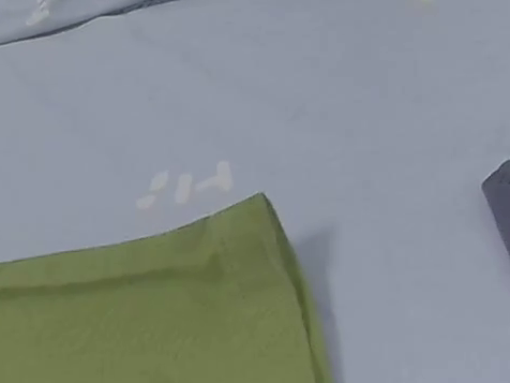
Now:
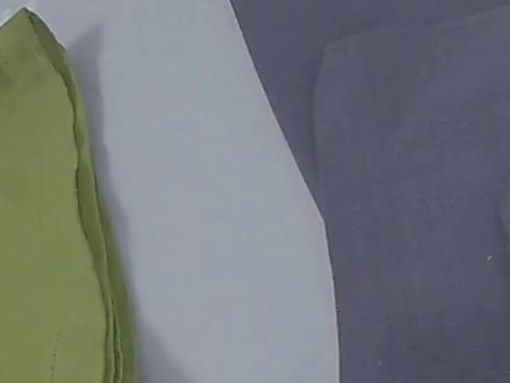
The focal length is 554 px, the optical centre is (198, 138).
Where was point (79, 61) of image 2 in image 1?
[308, 272]
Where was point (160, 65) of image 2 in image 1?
[418, 303]
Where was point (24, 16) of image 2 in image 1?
[261, 203]
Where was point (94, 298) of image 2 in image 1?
out of view
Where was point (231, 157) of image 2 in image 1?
out of view
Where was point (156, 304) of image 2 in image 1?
out of view
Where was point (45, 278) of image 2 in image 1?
out of view
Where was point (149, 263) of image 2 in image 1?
out of view
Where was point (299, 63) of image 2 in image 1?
out of view
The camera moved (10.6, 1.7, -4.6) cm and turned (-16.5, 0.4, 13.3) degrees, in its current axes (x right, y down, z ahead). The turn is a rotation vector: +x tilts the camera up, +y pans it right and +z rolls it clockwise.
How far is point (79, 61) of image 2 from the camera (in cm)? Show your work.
Same point in image 1: (308, 272)
Lens distortion: small
Without the rotation = (308, 272) rotated by (16.5, -0.4, -13.3) degrees = (311, 84)
Shift in x = 311 − 79 = 232 px
Pixels from centre = 311 − 198 = 113 px
Depth = (focal length × move right − pixels from centre × move ahead) ÷ shift = (554 × 10.6 − 113 × (-4.6)) ÷ 232 = (5872.4 − (-519.8)) ÷ 232 = 6392.2 ÷ 232 = 27.6 cm
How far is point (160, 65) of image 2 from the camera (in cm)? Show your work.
Same point in image 1: (418, 303)
Lens distortion: too large to triangulate
Estimated depth ≈ 25.4 cm
